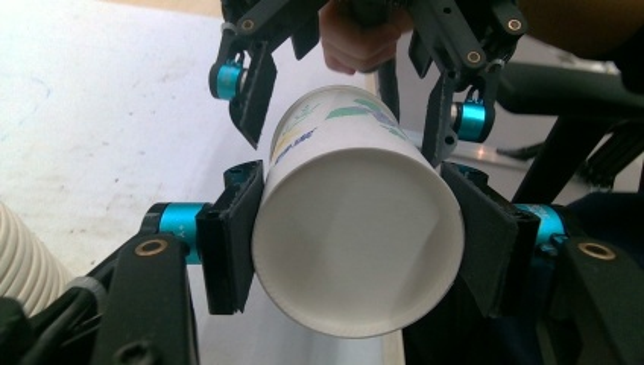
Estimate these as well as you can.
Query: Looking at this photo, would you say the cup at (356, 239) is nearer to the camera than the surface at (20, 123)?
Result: yes
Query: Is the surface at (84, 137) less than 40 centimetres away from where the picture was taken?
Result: yes
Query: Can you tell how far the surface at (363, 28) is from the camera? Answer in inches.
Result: 7.2 inches
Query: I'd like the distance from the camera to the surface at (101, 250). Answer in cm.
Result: 21.1 centimetres
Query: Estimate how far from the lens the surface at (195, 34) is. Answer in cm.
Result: 41.8 centimetres
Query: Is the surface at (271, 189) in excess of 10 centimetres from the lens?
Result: no
